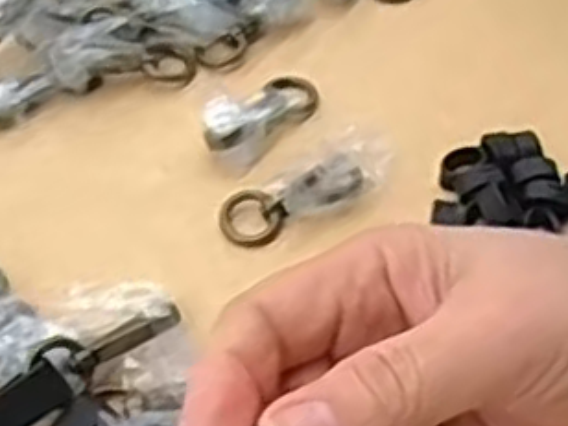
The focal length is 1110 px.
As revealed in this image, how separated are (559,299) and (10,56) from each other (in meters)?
0.302

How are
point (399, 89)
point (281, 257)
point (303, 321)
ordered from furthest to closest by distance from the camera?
point (399, 89)
point (281, 257)
point (303, 321)

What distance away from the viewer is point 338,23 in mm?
510

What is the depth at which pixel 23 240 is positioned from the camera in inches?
16.88

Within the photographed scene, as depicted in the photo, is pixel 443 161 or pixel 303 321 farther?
pixel 443 161

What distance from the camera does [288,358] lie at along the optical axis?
0.898 ft

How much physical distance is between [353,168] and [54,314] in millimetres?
126

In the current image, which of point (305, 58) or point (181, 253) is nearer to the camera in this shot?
point (181, 253)

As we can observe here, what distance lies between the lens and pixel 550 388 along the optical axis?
257mm

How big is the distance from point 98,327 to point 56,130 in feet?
0.369

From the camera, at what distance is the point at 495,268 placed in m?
0.270

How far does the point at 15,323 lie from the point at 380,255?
15.6 centimetres

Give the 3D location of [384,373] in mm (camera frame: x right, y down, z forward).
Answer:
(23, 36, 250)

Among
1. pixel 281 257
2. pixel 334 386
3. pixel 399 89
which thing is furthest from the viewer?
pixel 399 89

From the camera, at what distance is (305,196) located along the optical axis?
1.387 feet

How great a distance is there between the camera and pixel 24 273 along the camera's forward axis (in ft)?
1.382

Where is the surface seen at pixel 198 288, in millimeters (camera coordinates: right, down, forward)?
(-32, 28, 419)

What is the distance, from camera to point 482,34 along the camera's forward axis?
502 millimetres

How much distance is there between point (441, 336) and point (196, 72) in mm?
264

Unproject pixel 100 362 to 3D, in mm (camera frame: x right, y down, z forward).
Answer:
(-62, 50, 382)

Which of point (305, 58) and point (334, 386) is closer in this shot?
point (334, 386)

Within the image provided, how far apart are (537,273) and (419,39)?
9.95 inches

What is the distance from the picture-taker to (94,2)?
49.7 cm
